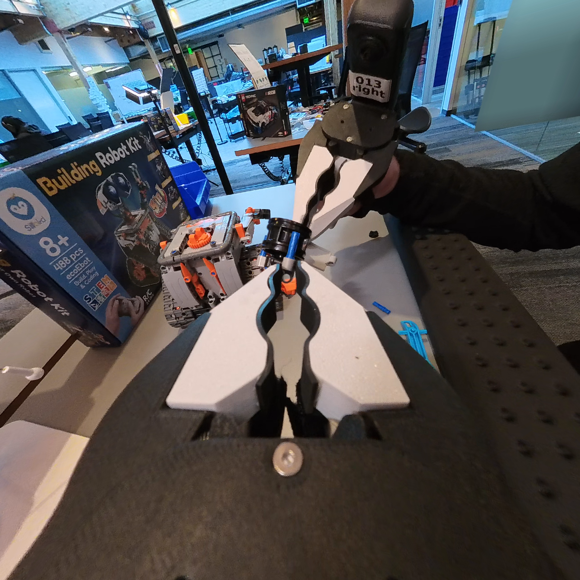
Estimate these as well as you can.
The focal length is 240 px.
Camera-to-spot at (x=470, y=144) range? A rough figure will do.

259 cm

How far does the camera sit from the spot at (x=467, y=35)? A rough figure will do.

295 cm

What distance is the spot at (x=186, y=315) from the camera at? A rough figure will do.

32 cm

